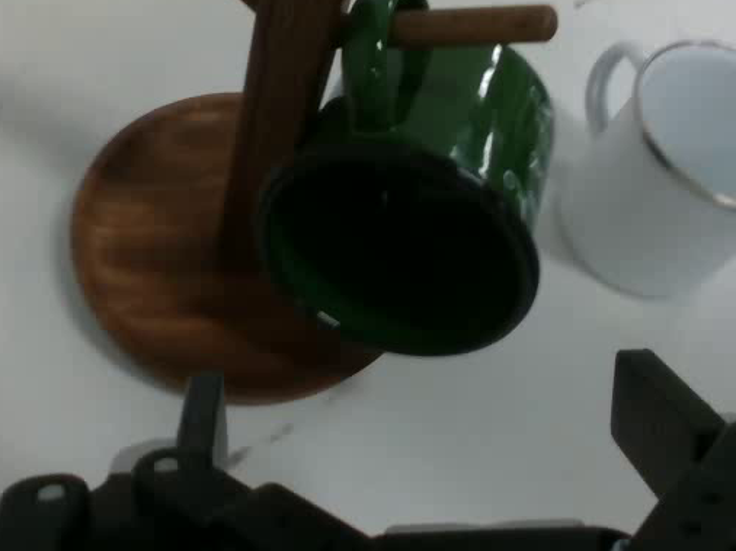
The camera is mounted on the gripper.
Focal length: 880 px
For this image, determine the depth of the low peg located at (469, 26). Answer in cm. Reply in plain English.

The low peg located at (469, 26) sits 23.8 cm from the camera.

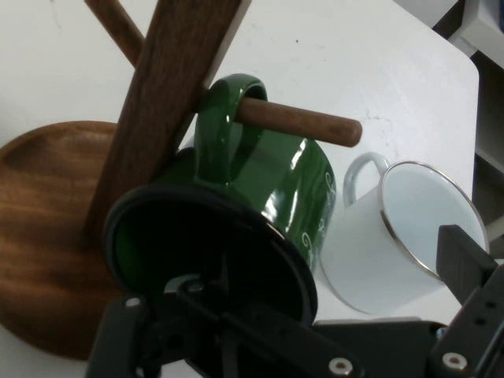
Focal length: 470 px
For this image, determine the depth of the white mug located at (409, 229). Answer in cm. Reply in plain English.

The white mug located at (409, 229) sits 34.5 cm from the camera.

